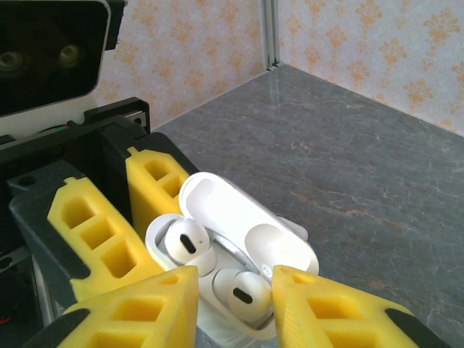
Relative to the charging case at (x=272, y=241), the gripper is on the left.
the location of the white earbud at (x=245, y=291) relative to the charging case at (x=272, y=241), in camera left/right, up/down, forward/back: 1.0 centimetres to the left, 1.5 centimetres down and 1.0 centimetres back
